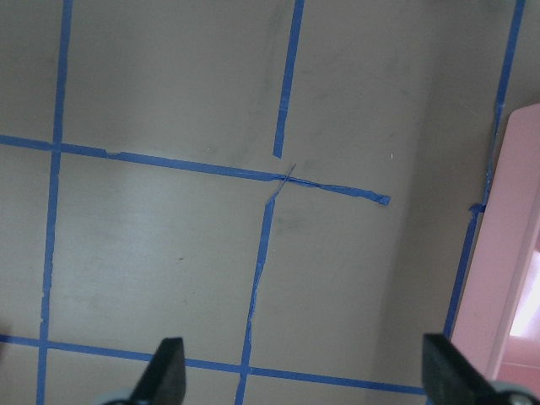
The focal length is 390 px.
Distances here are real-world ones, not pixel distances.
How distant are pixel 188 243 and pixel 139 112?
0.155 meters

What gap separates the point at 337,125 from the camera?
0.434m

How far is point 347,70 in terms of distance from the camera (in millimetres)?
426

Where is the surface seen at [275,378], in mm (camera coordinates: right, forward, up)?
(5, 480, -214)

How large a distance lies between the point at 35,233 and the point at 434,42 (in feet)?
1.622

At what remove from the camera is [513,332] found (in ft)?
1.558

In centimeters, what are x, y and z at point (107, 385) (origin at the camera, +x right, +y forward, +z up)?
(-20.0, 47.8, -22.2)

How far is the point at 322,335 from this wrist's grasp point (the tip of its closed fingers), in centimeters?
33.2

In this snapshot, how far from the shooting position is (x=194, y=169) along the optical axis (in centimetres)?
43.9

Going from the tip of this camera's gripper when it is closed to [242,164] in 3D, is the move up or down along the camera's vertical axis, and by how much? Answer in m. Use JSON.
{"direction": "up", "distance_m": 0.102}

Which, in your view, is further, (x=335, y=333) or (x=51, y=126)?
(x=335, y=333)

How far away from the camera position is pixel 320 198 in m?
0.447

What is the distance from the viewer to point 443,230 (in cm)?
45.5

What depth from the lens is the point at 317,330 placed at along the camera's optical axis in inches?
18.55

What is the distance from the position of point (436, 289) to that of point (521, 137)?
0.192m

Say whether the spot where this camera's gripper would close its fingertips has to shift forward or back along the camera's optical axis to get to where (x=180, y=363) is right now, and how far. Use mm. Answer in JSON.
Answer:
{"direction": "back", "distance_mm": 20}

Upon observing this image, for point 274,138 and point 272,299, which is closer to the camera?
point 274,138

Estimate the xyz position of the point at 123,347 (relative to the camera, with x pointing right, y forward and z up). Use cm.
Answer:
(-17.7, 47.1, -17.2)

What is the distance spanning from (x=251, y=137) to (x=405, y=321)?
11.25 inches

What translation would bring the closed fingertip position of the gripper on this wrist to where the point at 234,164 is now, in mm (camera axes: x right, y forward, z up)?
(-54, 279, 102)

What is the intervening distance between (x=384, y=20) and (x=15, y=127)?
418mm

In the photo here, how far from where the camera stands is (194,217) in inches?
17.63

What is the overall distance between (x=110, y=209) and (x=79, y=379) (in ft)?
0.709

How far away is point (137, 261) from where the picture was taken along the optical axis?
1.492 feet

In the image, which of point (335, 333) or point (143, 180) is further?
point (335, 333)
